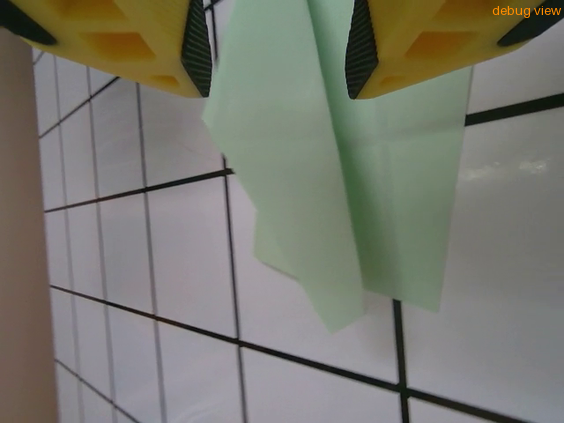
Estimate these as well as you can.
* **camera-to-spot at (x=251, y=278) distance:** 194 millimeters.
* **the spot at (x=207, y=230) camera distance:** 219 millimeters.
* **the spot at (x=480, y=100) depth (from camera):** 114 millimeters.
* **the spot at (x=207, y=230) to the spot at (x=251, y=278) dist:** 47 millimeters.
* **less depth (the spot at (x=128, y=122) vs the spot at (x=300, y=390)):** The spot at (x=300, y=390).
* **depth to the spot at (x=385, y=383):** 142 millimeters.
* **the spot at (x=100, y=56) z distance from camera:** 67 millimeters.
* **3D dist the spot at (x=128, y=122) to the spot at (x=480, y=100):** 261 millimeters.
